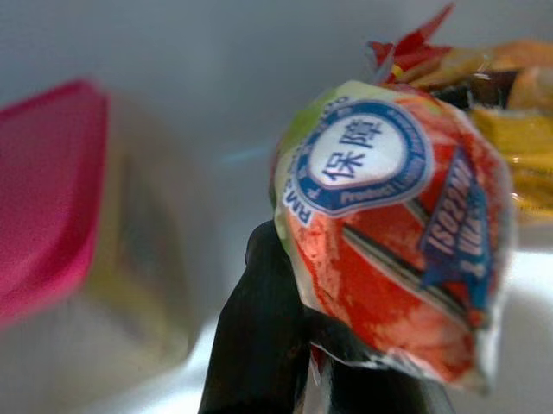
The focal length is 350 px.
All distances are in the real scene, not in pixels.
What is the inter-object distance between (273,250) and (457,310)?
3.3cm

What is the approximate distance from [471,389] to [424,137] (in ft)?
0.137

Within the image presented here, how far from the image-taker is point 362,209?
0.187 ft

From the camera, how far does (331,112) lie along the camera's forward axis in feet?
0.214

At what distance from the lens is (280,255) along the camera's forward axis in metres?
0.065

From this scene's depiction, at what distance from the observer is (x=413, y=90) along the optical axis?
0.066m

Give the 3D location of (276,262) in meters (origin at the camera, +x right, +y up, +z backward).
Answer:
(0.000, -0.011, -0.064)

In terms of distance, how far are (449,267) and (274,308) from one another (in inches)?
1.19

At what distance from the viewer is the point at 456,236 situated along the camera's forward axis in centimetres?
6.0

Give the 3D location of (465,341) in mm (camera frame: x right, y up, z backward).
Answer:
(30, -23, -56)

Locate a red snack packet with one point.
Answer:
[389, 234]

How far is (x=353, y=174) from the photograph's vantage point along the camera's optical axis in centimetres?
5.8

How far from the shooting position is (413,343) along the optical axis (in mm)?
58

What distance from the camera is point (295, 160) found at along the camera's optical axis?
0.063 m
